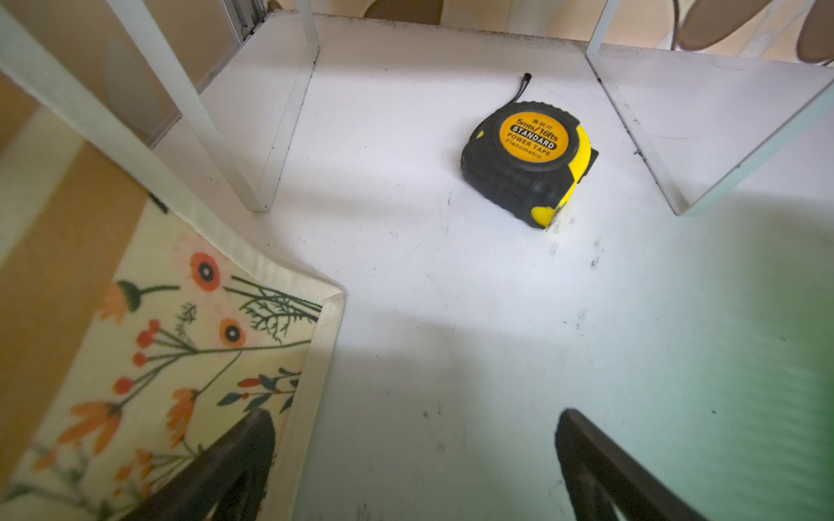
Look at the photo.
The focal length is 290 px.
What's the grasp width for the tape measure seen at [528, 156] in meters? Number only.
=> 0.072
